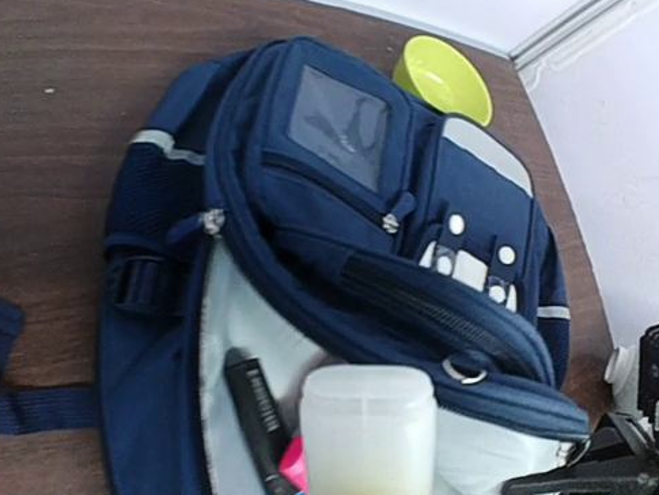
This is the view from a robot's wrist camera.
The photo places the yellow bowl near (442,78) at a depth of 46.4 centimeters.
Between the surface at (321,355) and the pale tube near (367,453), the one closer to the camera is the pale tube near (367,453).
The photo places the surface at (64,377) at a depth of 23.2 centimeters.
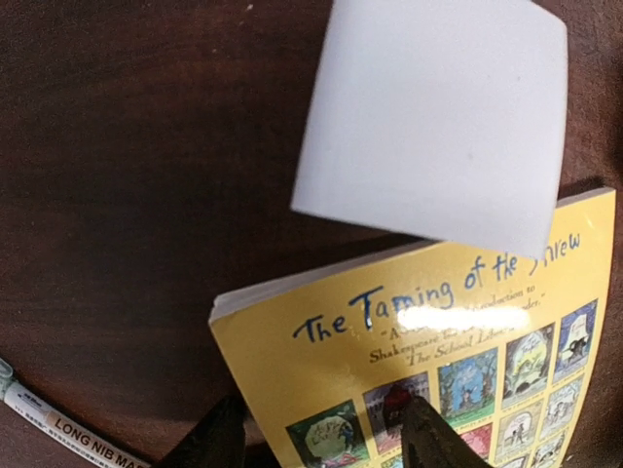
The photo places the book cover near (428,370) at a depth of 8.7 centimeters.
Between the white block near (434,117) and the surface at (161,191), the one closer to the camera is the white block near (434,117).
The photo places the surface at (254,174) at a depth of 7.5 centimeters.
